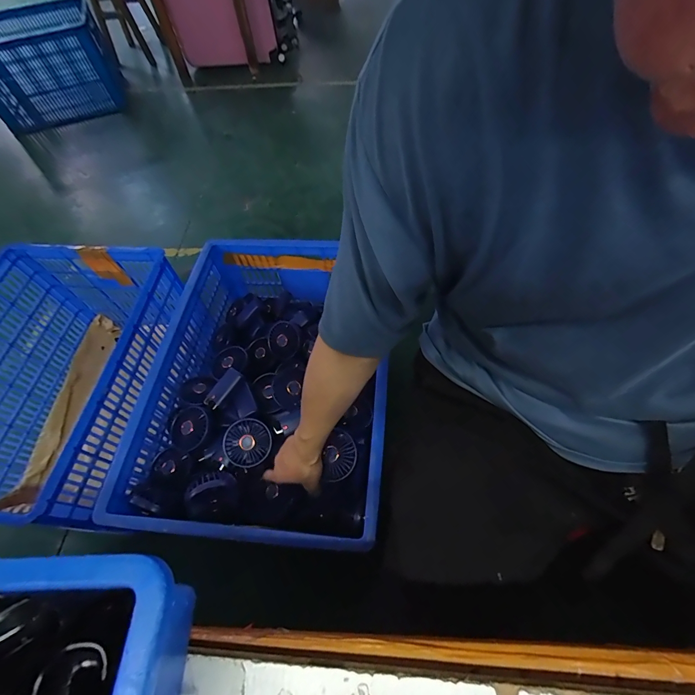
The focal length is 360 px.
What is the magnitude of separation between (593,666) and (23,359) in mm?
1411

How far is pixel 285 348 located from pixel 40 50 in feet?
8.009

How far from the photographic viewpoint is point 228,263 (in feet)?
3.294

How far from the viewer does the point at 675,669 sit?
21.6 centimetres

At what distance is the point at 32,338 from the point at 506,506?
135.4cm

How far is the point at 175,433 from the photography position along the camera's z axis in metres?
0.722

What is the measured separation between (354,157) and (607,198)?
0.154 metres

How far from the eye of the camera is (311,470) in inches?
22.62

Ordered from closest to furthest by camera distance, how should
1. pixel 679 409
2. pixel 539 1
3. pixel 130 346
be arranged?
pixel 539 1
pixel 679 409
pixel 130 346

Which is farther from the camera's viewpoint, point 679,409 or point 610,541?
point 610,541

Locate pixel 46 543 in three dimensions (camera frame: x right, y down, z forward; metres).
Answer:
(-0.871, 0.567, 1.039)

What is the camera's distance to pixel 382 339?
0.387m

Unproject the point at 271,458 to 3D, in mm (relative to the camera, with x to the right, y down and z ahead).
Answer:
(-145, 212, 687)

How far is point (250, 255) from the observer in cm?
95.5

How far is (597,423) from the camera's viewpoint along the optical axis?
353 millimetres

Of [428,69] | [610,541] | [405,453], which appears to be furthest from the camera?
[405,453]

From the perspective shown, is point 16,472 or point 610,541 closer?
point 610,541

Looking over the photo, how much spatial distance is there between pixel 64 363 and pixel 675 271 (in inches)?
59.92

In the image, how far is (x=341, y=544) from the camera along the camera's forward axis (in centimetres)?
56.0

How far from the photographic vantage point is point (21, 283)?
40.85 inches

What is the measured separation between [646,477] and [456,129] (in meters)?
0.386

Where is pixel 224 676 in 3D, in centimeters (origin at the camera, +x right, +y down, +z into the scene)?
(-7.2, 19.1, 20.8)

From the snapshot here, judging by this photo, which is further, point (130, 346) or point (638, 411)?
point (130, 346)
